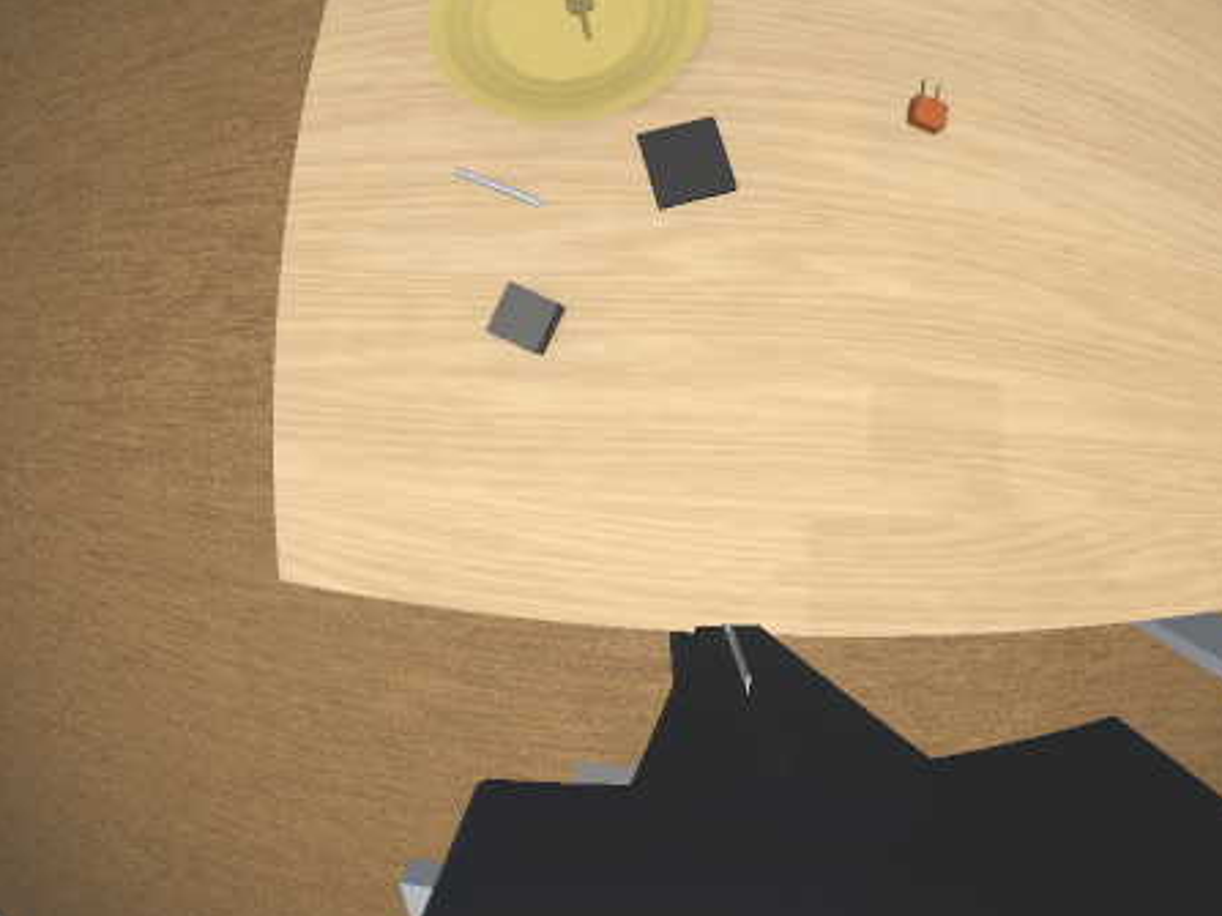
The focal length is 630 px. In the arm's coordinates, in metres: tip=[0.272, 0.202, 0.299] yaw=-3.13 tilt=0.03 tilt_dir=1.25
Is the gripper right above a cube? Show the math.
Cube: at (526, 318)
Where the gripper would land: (678, 461)
Offset right in the image ~ -0.098 m
Offset up in the image ~ 0.099 m
Image right, in the arm's axes = (cos(yaw), sin(yaw)) = (cos(-3.13), sin(-3.13)) = (-1.000, -0.012)
Image up, in the arm's axes = (-sin(yaw), cos(yaw)) = (0.012, -1.000)
Move = offset right * image right + offset up * image up = -0.098 * (-1.000, -0.012) + 0.099 * (0.012, -1.000) = (0.099, -0.098) m
Target = tip + move = (0.272, 0.202) + (0.099, -0.098) = (0.371, 0.104) m
Length of the move = sqrt(0.099**2 + (-0.098)**2) = 0.139 m
Lined up (within 0.02 m)? 0.139 >= 0.02, so no
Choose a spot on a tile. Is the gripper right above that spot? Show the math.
Tile: at (687, 162)
Where the gripper would land: (678, 461)
Offset right in the image ~ 0.009 m
Offset up in the image ~ 0.209 m
Image right, in the arm's axes = (cos(yaw), sin(yaw)) = (cos(-3.13), sin(-3.13)) = (-1.000, -0.012)
Image up, in the arm's axes = (-sin(yaw), cos(yaw)) = (0.012, -1.000)
Move = offset right * image right + offset up * image up = 0.009 * (-1.000, -0.012) + 0.209 * (0.012, -1.000) = (-0.006, -0.209) m
Target = tip + move = (0.272, 0.202) + (-0.006, -0.209) = (0.266, -0.007) m
Length of the move = sqrt((-0.006)**2 + (-0.209)**2) = 0.209 m
Lined up (within 0.02 m)? 0.209 >= 0.02, so no
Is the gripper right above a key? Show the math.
Key: at (580, 6)
Where the gripper would land: (678, 461)
Offset right in the image ~ -0.065 m
Offset up in the image ~ 0.343 m
Image right, in the arm's axes = (cos(yaw), sin(yaw)) = (cos(-3.13), sin(-3.13)) = (-1.000, -0.012)
Image up, in the arm's axes = (-sin(yaw), cos(yaw)) = (0.012, -1.000)
Move = offset right * image right + offset up * image up = -0.065 * (-1.000, -0.012) + 0.343 * (0.012, -1.000) = (0.069, -0.342) m
Target = tip + move = (0.272, 0.202) + (0.069, -0.342) = (0.341, -0.140) m
Length of the move = sqrt(0.069**2 + (-0.342)**2) = 0.349 m
Lined up (within 0.02 m)? 0.349 >= 0.02, so no
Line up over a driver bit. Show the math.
Driver bit: at (498, 187)
Where the gripper would land: (678, 461)
Offset right in the image ~ -0.124 m
Offset up in the image ~ 0.197 m
Image right, in the arm's axes = (cos(yaw), sin(yaw)) = (cos(-3.13), sin(-3.13)) = (-1.000, -0.012)
Image up, in the arm's axes = (-sin(yaw), cos(yaw)) = (0.012, -1.000)
Move = offset right * image right + offset up * image up = -0.124 * (-1.000, -0.012) + 0.197 * (0.012, -1.000) = (0.126, -0.196) m
Target = tip + move = (0.272, 0.202) + (0.126, -0.196) = (0.398, 0.006) m
Length of the move = sqrt(0.126**2 + (-0.196)**2) = 0.233 m
Lined up before moving (within 0.02 m)? 0.233 >= 0.02, so no
